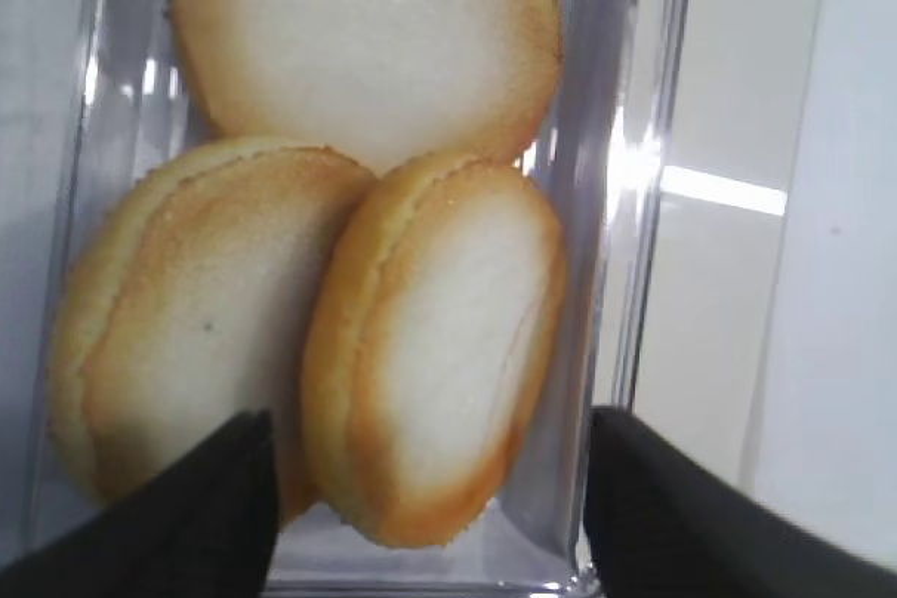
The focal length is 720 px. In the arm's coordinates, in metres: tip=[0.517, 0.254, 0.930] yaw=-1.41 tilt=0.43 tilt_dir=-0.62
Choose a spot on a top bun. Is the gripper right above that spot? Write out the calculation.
Top bun: at (388, 82)
Spot straight below the gripper: (384, 447)
Error right in the image ≈ 0.011 m
Error up in the image ≈ 0.082 m
Image right, in the arm's axes = (cos(yaw), sin(yaw)) = (cos(-1.41), sin(-1.41)) = (0.160, -0.987)
Image up, in the arm's axes = (-sin(yaw), cos(yaw)) = (0.987, 0.160)
Move = error right × image right + error up × image up = 0.011 × (0.160, -0.987) + 0.082 × (0.987, 0.160) = (0.083, 0.002) m
Target = tip + move = (0.517, 0.254) + (0.083, 0.002) = (0.600, 0.256) m
Length of the move = √(0.083² + 0.002²) = 0.083 m
Lined up (within 0.02 m)? 0.083 ≥ 0.02, so no
